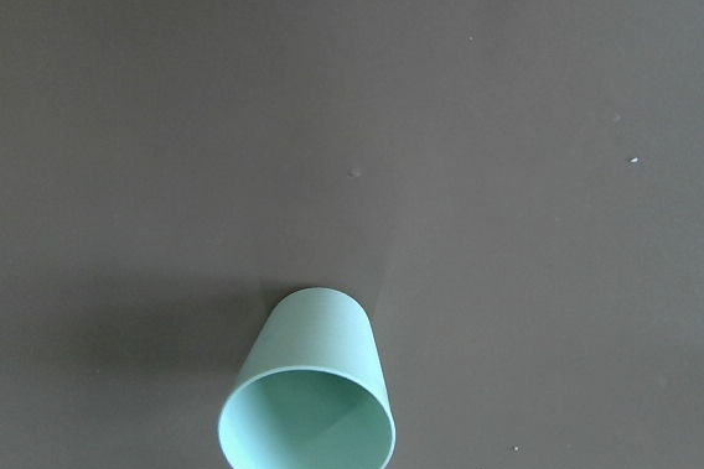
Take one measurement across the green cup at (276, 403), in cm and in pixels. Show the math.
Actual span: about 7.3 cm
Edges: (218, 418), (383, 378)
Span in the image = sqrt((383 - 218)^2 + (418 - 378)^2) = 170 px
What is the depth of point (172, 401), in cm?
33.9
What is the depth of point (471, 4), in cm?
26.1
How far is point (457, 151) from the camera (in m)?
0.288
